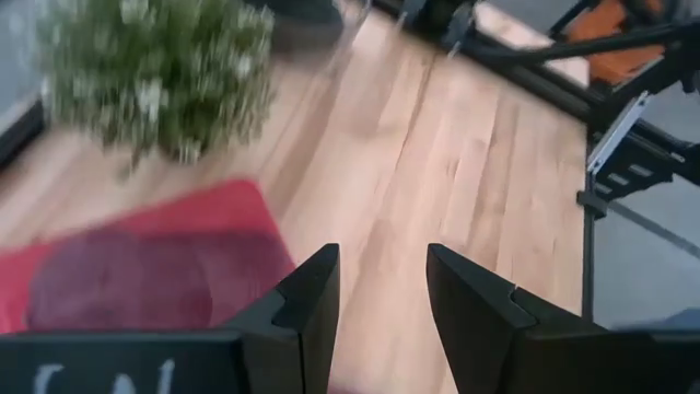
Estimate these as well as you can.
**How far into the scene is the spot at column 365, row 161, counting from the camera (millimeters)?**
Approximately 508mm

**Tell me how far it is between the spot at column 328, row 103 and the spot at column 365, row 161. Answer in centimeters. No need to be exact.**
Approximately 11cm

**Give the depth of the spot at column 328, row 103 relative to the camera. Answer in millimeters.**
Approximately 527mm

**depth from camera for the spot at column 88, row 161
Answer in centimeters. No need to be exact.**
Approximately 39cm

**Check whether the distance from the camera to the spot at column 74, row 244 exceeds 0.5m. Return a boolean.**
False

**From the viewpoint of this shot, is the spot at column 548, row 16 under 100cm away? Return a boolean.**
False

